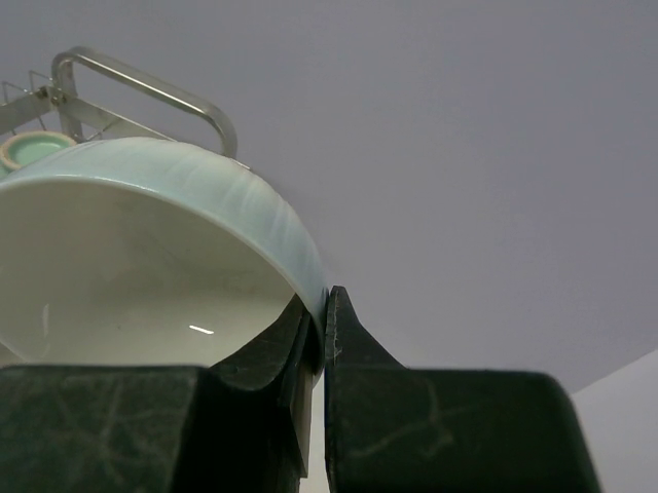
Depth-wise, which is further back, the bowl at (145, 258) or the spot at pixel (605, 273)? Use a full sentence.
In terms of distance to the camera, between the bowl at (145, 258) and the spot at pixel (605, 273) the larger belongs to the spot at pixel (605, 273).
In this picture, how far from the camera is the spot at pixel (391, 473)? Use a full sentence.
The spot at pixel (391, 473) has a depth from the camera of 3 centimeters.
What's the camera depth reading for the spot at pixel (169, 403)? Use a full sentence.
From the lens, the spot at pixel (169, 403) is about 3 centimeters away.
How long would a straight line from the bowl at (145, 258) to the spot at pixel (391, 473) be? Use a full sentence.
From the bowl at (145, 258) to the spot at pixel (391, 473) it is 16 centimeters.
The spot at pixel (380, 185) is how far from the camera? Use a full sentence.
In this image, the depth of the spot at pixel (380, 185) is roughly 49 centimeters.
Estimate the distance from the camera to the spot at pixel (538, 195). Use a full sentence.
The spot at pixel (538, 195) has a depth from the camera of 44 centimeters.
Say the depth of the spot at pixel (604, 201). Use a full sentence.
In camera coordinates, the spot at pixel (604, 201) has a depth of 42 centimeters.
